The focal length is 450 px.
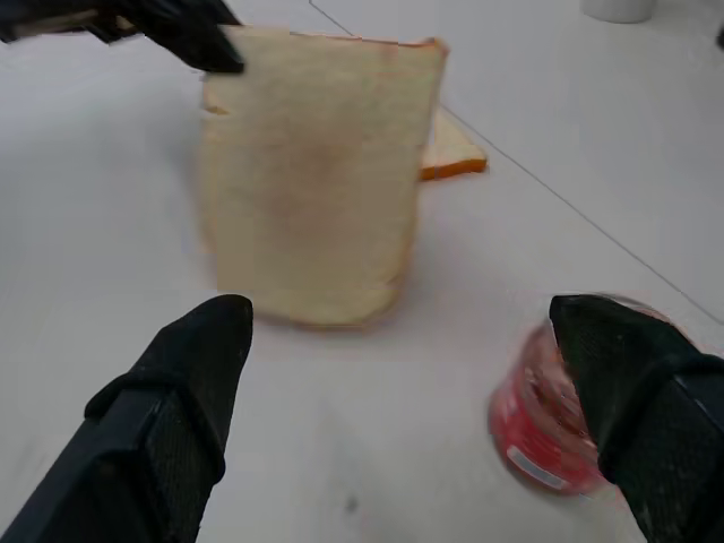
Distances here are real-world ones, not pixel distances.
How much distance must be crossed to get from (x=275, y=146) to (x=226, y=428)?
0.512 feet

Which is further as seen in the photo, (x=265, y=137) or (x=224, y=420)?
(x=265, y=137)

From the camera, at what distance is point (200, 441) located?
71mm

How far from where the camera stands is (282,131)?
20.6 centimetres

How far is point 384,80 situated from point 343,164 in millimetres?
41

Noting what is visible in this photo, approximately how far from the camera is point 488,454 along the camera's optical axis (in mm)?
207

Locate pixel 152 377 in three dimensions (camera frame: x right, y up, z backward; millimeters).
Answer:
(-30, -15, -65)

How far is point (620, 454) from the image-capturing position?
7.5 cm

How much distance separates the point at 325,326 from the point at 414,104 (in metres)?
0.122

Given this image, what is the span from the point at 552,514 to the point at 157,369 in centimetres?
19.3

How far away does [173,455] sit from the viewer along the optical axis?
6.3 centimetres

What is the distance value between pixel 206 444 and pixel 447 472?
0.158 meters

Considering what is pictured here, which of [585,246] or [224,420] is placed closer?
[224,420]

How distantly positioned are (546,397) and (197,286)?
195 millimetres

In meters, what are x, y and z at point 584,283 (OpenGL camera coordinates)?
(0.138, -0.007, -0.269)

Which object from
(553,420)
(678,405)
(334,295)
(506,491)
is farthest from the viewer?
(334,295)

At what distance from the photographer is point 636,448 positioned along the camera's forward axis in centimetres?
7.1

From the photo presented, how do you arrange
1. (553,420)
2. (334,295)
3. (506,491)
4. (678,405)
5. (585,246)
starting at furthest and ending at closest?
(585,246) → (334,295) → (506,491) → (553,420) → (678,405)

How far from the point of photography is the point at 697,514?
0.061 meters

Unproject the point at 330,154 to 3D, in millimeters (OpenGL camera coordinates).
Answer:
(-12, 55, -207)

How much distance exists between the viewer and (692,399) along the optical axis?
0.061 m

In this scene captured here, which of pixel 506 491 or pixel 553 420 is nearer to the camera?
pixel 553 420

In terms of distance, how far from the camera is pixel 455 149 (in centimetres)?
33.0
